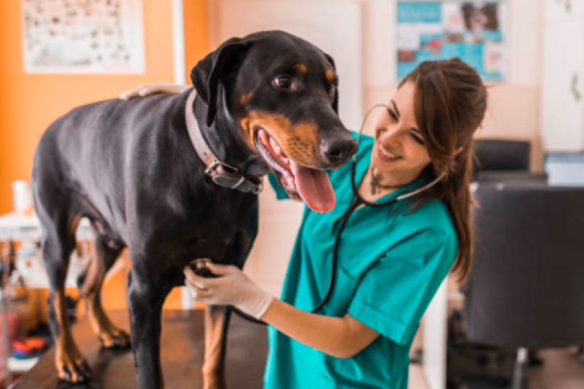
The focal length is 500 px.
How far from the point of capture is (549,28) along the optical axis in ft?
12.8

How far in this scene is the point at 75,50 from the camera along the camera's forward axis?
1.15 m

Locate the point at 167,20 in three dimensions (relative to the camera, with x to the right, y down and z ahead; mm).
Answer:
(-251, -349, 1014)

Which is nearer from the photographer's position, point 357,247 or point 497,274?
point 357,247

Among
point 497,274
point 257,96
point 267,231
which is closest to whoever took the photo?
point 257,96

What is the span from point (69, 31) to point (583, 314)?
7.23 ft

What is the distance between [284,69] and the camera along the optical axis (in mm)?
688

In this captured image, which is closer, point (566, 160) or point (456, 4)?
point (566, 160)

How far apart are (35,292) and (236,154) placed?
2.48 m

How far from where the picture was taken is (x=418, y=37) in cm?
401

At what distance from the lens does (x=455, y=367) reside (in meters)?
2.84

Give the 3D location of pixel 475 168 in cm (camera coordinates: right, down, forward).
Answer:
(128, -18, 351)

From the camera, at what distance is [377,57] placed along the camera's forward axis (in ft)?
13.0

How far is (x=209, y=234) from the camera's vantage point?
32.4 inches

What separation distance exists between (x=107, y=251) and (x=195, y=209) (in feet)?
2.00

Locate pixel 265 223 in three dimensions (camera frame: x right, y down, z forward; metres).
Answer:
(-0.07, 0.07, 1.31)

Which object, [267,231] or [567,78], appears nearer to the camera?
[267,231]

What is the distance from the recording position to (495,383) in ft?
8.61

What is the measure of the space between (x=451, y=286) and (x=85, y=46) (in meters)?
2.17

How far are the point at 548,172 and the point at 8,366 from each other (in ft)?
10.9

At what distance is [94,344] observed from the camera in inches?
52.9

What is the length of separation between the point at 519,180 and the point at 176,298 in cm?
238

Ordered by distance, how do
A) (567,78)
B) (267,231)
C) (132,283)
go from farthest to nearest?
(567,78)
(267,231)
(132,283)
